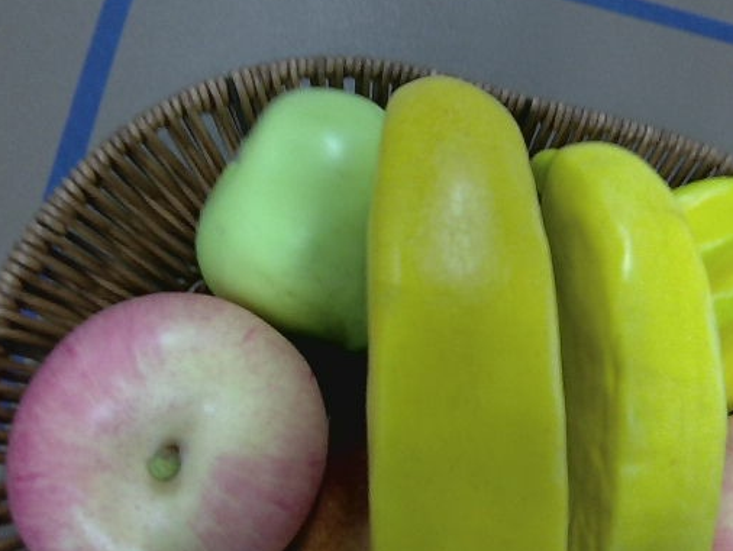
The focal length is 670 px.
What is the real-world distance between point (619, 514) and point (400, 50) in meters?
0.247

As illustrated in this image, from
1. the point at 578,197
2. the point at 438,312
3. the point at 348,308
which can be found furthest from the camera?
the point at 348,308

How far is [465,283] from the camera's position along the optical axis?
0.331 feet

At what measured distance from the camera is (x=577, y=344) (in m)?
0.118

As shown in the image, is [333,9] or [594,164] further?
[333,9]

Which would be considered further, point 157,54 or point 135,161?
point 157,54

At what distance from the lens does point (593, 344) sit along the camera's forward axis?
0.115 metres

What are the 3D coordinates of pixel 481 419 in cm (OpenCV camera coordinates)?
(1.7, 2.2, 10.0)

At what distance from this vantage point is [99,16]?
29.6cm

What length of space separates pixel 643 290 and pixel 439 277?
0.124 ft

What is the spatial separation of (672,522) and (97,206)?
0.193 meters

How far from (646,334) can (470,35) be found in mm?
238

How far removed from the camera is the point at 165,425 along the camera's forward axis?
17.0 cm

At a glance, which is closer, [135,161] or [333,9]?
[135,161]

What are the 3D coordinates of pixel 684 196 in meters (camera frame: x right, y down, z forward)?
(0.098, -0.024, 0.202)

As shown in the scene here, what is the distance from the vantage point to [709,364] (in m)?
0.110

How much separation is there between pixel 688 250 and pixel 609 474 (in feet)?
0.140

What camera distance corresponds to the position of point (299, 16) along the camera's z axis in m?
0.307

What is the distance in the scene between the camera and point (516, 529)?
10.1 centimetres

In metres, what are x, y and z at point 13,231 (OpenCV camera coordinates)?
(-0.137, -0.017, 0.269)

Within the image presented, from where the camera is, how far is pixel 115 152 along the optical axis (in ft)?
0.723

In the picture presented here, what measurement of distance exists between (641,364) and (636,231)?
0.078 ft

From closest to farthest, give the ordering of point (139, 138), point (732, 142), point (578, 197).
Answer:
point (578, 197) → point (139, 138) → point (732, 142)
